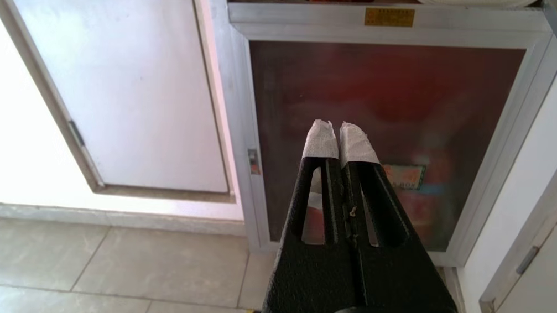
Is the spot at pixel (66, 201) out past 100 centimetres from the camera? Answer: yes
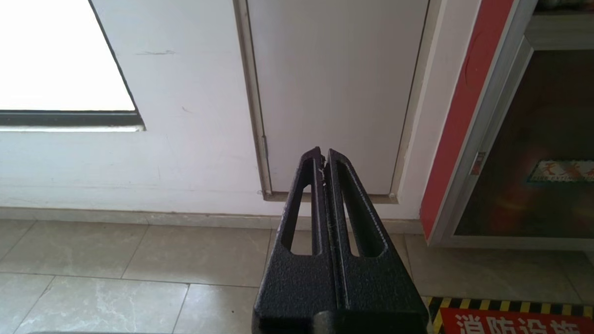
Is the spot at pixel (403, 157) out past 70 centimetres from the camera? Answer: yes
